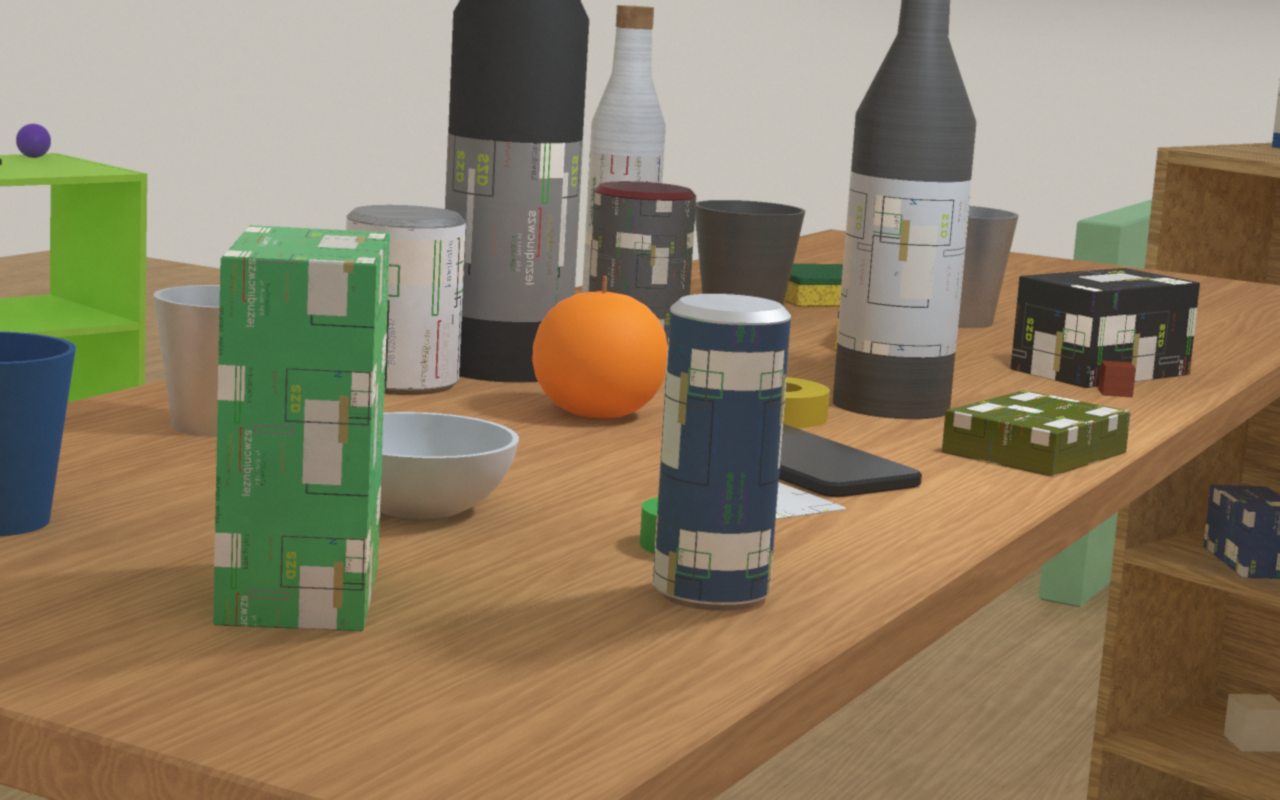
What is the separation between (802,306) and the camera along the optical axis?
5.840ft

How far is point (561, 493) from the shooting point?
1.153 meters

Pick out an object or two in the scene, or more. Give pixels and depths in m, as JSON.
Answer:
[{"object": "can", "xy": [721, 450], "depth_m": 0.951}, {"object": "bowl", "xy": [441, 475], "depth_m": 1.058}]

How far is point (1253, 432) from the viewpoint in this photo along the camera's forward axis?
9.039 ft

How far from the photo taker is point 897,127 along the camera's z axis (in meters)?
1.349

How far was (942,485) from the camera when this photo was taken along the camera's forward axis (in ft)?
4.004

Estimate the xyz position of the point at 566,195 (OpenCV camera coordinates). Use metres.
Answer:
(-0.047, -0.132, 1.415)

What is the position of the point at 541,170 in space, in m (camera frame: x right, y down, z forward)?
(-0.063, -0.146, 1.397)

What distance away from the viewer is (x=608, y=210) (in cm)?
156.2

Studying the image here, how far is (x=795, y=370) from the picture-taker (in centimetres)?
151.9

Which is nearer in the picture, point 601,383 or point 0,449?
point 0,449

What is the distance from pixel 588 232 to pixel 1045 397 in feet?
1.748

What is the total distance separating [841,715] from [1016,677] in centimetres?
38.9

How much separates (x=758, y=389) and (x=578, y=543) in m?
0.158

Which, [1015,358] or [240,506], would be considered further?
[1015,358]

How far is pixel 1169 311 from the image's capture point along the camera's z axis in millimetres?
1560

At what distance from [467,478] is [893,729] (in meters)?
2.405

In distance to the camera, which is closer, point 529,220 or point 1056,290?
point 529,220
